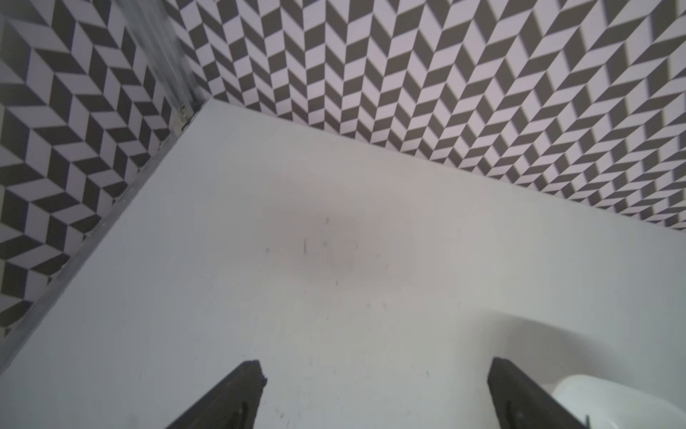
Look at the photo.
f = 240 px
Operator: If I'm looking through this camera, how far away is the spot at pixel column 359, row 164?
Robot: Close to 381 mm.
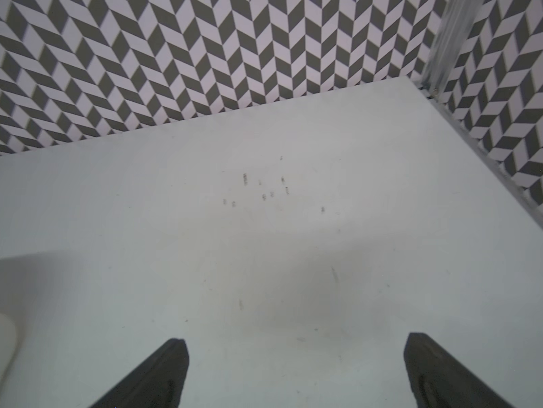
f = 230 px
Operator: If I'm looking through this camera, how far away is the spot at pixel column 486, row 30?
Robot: Close to 339 mm.
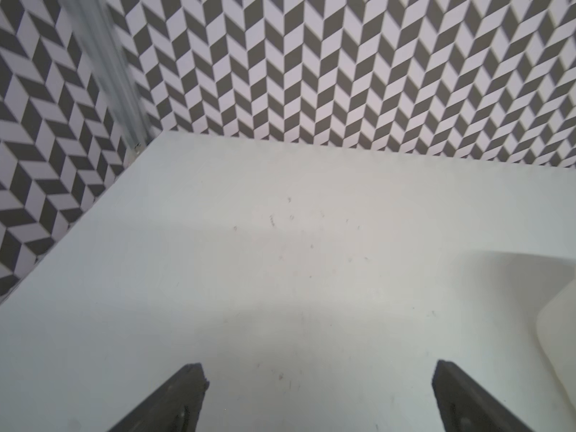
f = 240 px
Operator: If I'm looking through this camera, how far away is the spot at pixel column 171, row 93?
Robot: Close to 400 mm.
